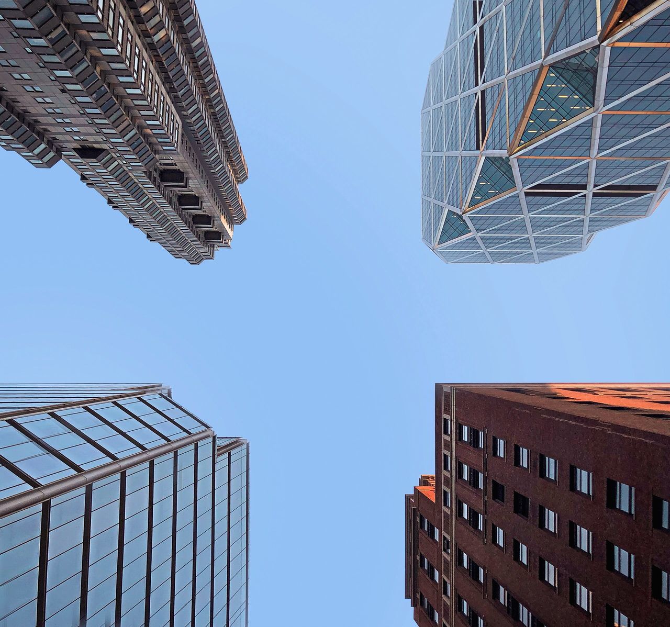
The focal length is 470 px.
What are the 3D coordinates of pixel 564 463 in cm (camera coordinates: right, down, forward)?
(1398, 916, 2888)

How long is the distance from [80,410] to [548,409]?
31.9 metres

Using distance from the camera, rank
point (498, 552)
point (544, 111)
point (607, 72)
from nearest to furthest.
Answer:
point (498, 552) → point (607, 72) → point (544, 111)

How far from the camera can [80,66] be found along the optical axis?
53.5 metres

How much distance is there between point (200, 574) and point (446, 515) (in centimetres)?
2438

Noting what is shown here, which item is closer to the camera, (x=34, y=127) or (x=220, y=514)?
(x=220, y=514)

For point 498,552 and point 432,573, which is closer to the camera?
point 498,552

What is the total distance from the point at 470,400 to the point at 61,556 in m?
33.3

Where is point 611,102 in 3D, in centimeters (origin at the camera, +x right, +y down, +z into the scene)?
(3453, -2630, 5903)

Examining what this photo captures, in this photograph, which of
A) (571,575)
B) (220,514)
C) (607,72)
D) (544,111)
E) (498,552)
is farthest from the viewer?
(544,111)

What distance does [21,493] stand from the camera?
2119 cm

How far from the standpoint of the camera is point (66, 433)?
93.5ft

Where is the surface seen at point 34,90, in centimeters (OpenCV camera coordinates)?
(-3767, -2790, 5925)

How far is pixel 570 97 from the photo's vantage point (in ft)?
203

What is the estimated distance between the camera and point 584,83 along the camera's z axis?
58.5m

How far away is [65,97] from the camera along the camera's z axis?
6044 cm

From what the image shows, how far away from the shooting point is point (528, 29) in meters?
61.2

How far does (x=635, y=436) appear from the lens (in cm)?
2267

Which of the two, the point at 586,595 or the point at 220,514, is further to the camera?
the point at 220,514

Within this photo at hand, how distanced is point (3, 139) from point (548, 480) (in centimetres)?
8492

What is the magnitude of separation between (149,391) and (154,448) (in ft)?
40.6

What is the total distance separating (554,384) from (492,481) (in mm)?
22106

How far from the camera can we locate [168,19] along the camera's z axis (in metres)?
70.8
